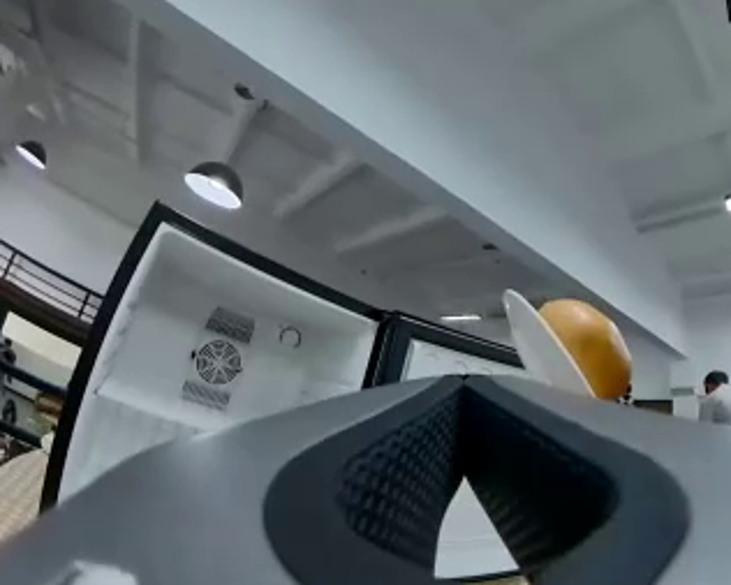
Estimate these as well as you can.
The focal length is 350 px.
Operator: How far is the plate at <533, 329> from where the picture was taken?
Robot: Around 203 mm.
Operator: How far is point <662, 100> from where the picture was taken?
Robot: Around 1878 mm.
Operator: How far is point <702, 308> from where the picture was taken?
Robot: Around 4056 mm.
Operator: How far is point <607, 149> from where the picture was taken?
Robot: Around 2608 mm.
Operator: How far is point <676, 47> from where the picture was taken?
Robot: Around 1439 mm.
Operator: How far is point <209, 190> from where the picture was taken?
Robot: Around 2700 mm.
